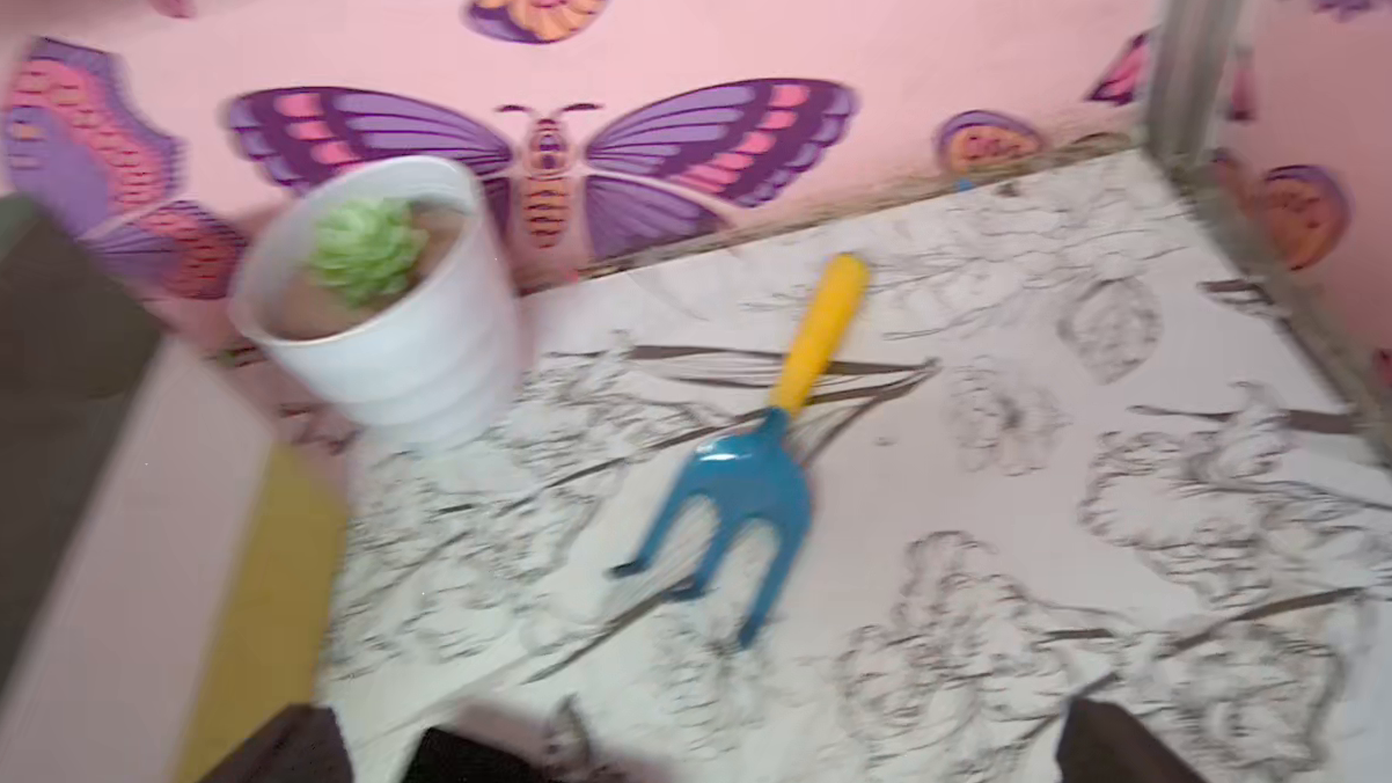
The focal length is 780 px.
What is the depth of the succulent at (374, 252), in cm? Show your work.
Real size ≈ 5.3 cm
Endpoints: (312, 252), (420, 252)
Size in the image = 420 - 312 = 108 px
Distance from the camera = focal length × real size / size in the image = 780 × 5.3 / 108 = 38.3 cm
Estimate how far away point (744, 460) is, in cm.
38.7
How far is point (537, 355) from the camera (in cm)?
48.3
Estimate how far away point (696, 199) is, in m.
0.530
